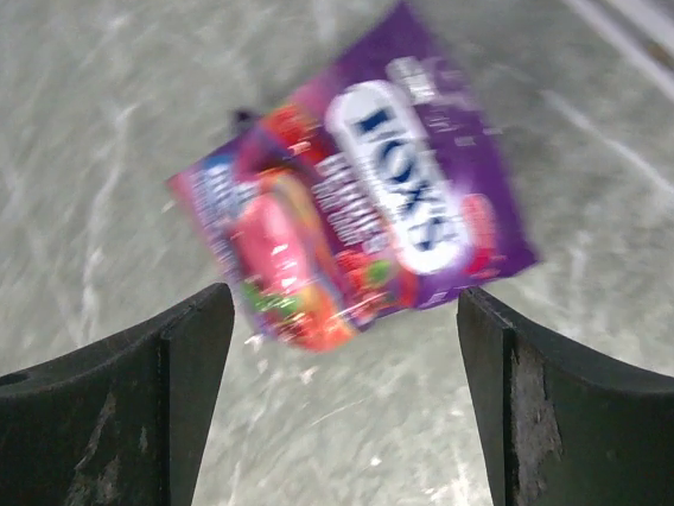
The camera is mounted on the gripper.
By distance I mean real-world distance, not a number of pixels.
How far off is the spot at pixel (642,33) from the spot at pixel (482,266)?
Answer: about 152 millimeters
Where along the depth axis is the spot at pixel (312,441), counting from the camera?
Answer: about 307 millimeters
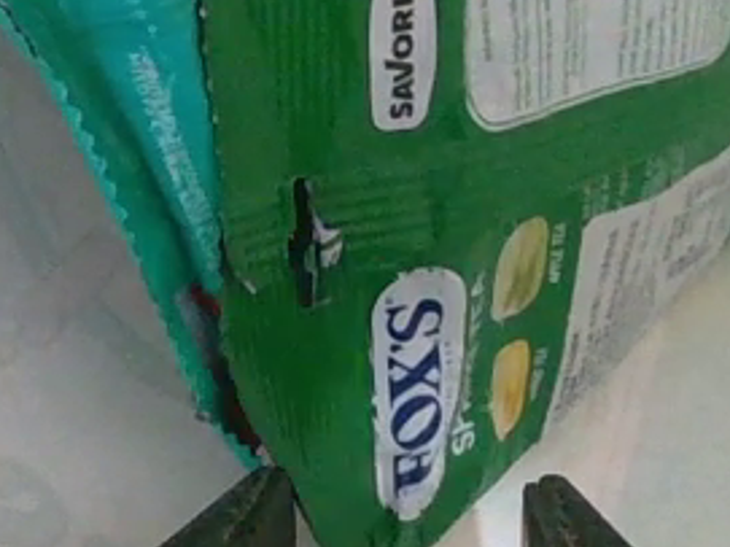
How far off is the spot at pixel (602,87) from the spot at pixel (424,243)?
Answer: about 38 millimeters
Where along the depth axis is the spot at pixel (534,378), counting from the camera?
Answer: about 181 millimeters
